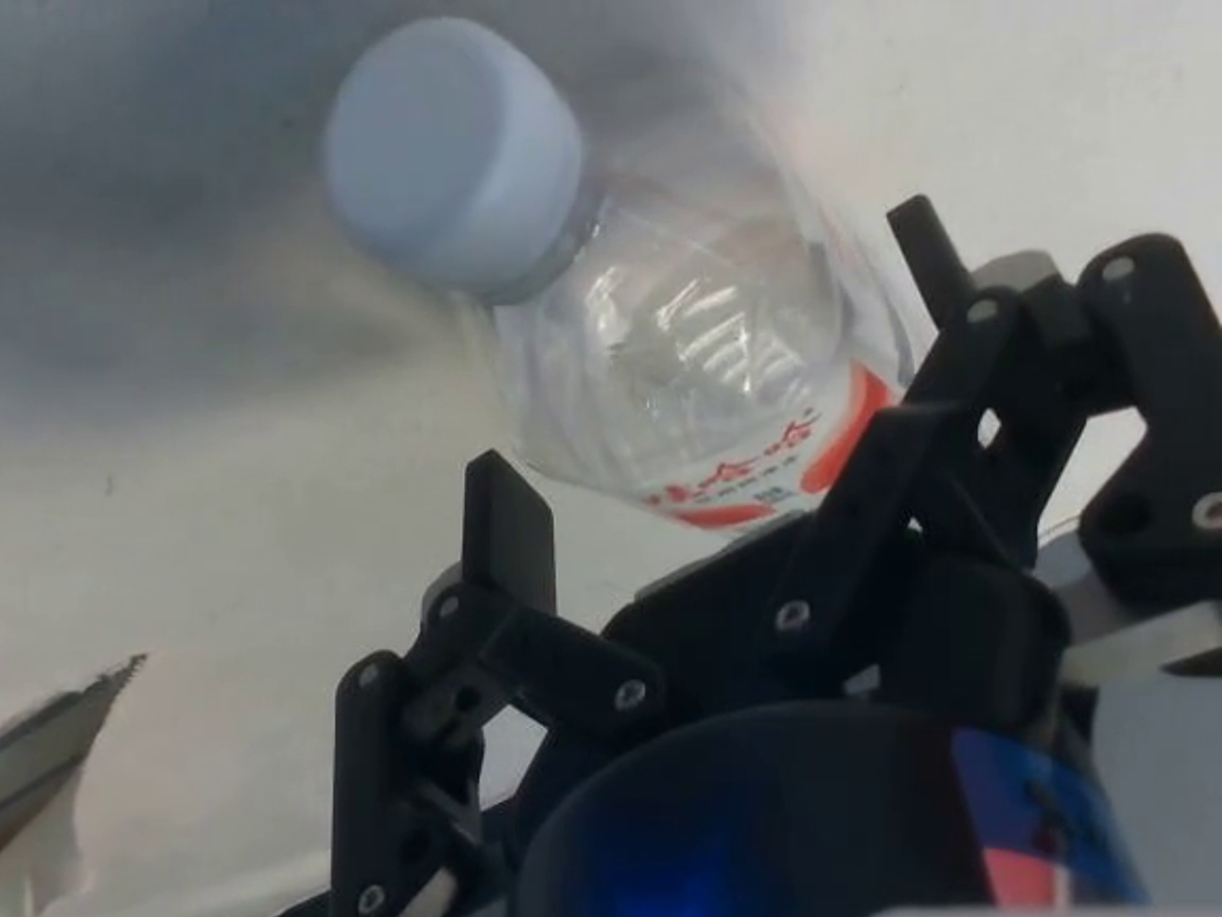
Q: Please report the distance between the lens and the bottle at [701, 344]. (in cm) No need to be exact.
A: 19
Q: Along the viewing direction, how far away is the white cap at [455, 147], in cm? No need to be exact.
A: 16
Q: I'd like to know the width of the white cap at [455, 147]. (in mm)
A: 34
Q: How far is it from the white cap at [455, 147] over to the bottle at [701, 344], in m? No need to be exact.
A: 0.05
